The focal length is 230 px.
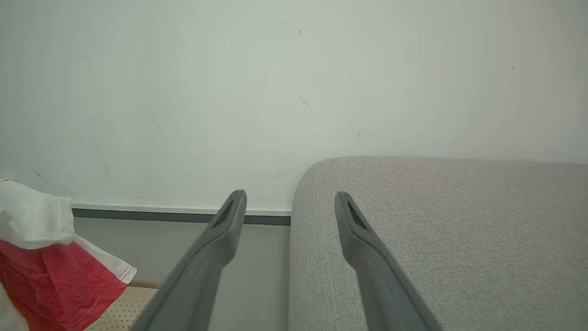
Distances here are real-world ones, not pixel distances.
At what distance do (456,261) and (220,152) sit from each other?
2.057 feet

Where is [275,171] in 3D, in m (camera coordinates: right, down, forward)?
(-0.051, -0.034, 0.716)

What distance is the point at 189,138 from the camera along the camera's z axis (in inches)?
26.30

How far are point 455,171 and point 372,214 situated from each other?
0.712 feet

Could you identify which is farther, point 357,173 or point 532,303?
point 357,173

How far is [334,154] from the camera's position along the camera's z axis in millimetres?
680

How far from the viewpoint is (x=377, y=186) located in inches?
15.12

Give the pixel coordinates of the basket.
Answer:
(119,307)

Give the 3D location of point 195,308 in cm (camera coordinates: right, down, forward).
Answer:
(-2.6, 3.5, 6.1)

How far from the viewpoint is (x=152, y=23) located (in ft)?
1.718

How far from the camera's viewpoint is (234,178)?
0.733 meters

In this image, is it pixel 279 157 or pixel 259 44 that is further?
pixel 279 157

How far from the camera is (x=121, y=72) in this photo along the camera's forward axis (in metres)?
0.579

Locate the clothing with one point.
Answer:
[50,271]

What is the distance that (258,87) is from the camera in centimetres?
59.2

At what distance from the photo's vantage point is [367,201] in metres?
0.355

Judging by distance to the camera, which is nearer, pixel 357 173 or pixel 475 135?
pixel 357 173

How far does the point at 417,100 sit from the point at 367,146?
0.177 meters

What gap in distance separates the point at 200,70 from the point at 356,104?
0.420m
